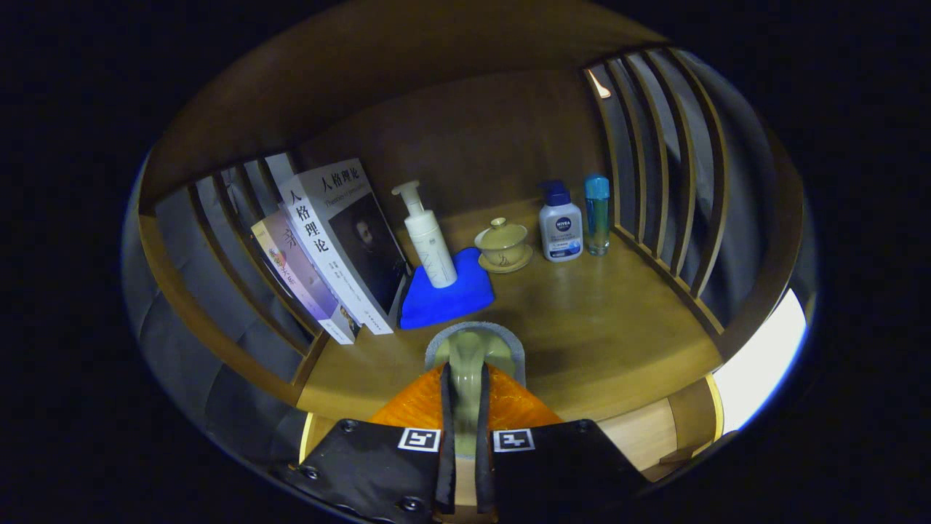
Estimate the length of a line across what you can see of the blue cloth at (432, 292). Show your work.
Real size ≈ 13.1 cm
Edge pixels: (402, 304), (486, 274)
Size in the image = sqrt((486 - 402)^2 + (304 - 274)^2) = 89 px
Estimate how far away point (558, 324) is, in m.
0.262
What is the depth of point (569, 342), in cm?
23.5
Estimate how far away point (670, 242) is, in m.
0.226
